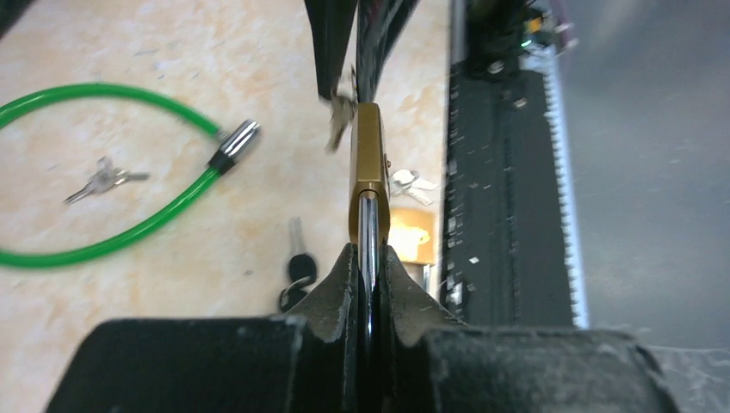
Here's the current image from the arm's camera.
The estimated depth of the spot at pixel (465, 135) from the camera is 400 millimetres.
Seen from the camera, the spot at pixel (105, 22) lies at a depth of 406 millimetres.
From the spot at pixel (465, 135) to the spot at pixel (105, 22) it is 415 millimetres.
From the viewpoint of this photo, the spot at pixel (695, 25) is 519 millimetres away.
In terms of distance to the camera, between the spot at pixel (317, 123) and the spot at pixel (278, 268) the larger belongs to the spot at pixel (317, 123).
